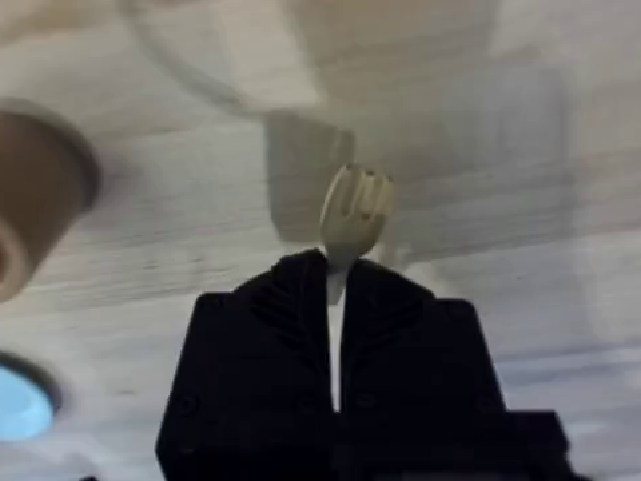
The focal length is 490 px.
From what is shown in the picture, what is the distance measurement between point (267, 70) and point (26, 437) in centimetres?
30.1

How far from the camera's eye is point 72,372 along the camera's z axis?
308 mm

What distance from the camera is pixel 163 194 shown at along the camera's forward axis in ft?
0.747

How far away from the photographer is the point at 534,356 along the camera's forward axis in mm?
291

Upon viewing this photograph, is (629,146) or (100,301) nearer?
(629,146)

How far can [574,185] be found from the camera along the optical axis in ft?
0.722

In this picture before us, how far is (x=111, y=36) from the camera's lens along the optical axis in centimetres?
18.5

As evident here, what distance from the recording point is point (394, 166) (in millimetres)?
216

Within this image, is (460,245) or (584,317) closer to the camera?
(460,245)

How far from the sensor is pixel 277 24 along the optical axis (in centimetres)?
18.1

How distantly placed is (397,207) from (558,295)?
10.8cm

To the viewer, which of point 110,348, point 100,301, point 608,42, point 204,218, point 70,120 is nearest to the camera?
point 608,42

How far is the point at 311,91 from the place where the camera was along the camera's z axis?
19.6cm

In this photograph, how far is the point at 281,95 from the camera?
0.648 ft

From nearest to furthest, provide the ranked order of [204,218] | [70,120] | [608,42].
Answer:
1. [608,42]
2. [70,120]
3. [204,218]

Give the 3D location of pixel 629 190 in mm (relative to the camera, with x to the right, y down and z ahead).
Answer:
(142, -23, 221)

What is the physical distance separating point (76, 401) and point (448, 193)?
27.4cm

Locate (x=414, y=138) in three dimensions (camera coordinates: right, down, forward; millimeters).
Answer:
(40, -44, 208)

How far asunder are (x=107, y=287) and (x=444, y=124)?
7.55 inches

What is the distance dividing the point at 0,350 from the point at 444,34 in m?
0.301

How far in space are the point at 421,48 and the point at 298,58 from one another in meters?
0.047

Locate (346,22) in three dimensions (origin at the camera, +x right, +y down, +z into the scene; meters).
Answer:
(0.010, -0.081, 0.180)

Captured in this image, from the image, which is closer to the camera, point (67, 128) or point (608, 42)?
point (608, 42)
